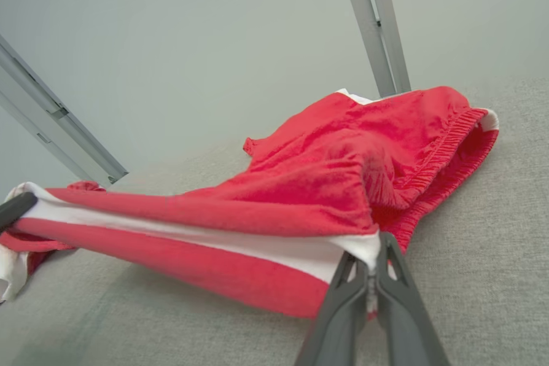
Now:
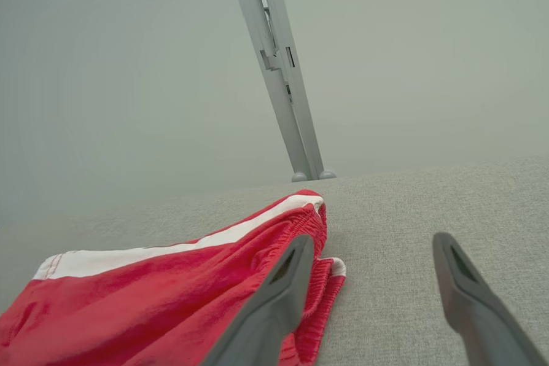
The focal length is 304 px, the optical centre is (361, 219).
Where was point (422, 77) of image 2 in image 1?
out of view
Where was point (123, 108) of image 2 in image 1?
[224, 54]
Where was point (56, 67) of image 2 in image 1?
[165, 22]
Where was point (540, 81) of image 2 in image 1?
out of view
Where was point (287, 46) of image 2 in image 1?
out of view
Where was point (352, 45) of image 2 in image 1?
out of view
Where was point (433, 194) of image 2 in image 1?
out of view
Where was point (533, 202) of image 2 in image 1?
out of view
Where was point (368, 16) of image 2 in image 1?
out of view
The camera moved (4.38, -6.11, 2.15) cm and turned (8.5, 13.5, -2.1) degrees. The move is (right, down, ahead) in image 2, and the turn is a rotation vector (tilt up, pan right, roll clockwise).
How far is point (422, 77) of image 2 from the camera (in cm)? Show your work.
In image 1: out of view, so can't triangulate
Estimated depth ≈ 57.9 cm
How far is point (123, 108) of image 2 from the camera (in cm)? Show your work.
In image 1: (224, 54)
Lens distortion: too large to triangulate
Estimated depth ≈ 64.9 cm
